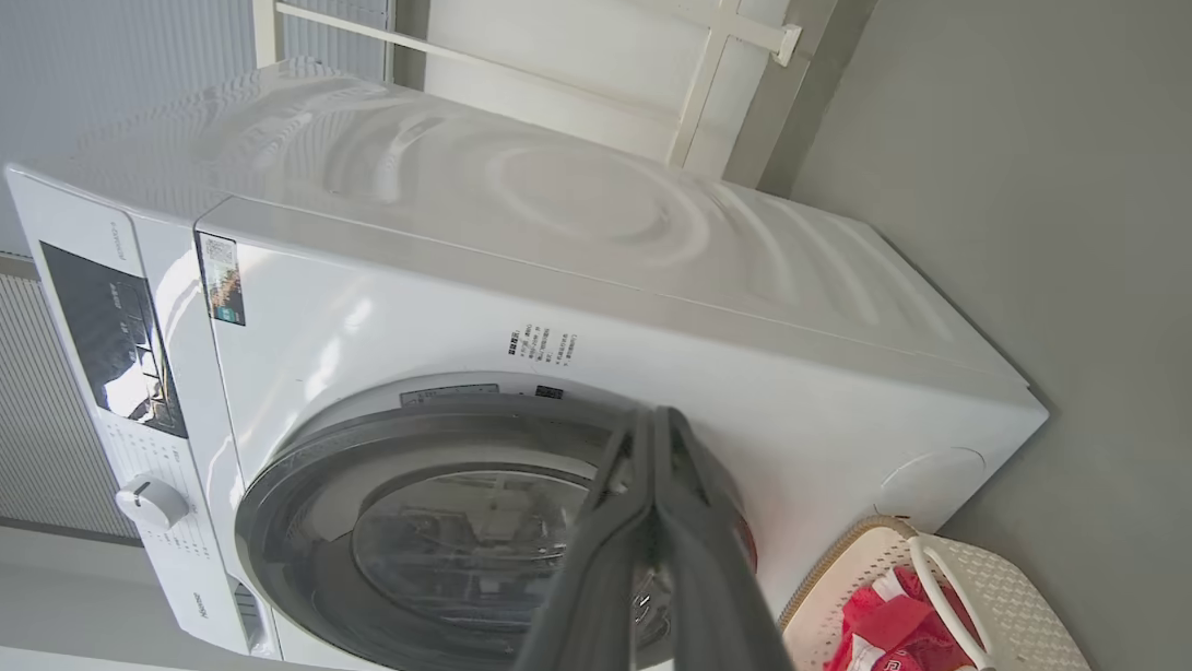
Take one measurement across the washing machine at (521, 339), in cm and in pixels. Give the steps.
Real span ≈ 91.5 cm
Opposite edges: (114, 472), (869, 226)
Span in the image = √((869 − 114)² + (472 − 226)²) = 794 px
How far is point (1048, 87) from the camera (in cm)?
55.7
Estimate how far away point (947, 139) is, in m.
0.699
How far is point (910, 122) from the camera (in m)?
0.784
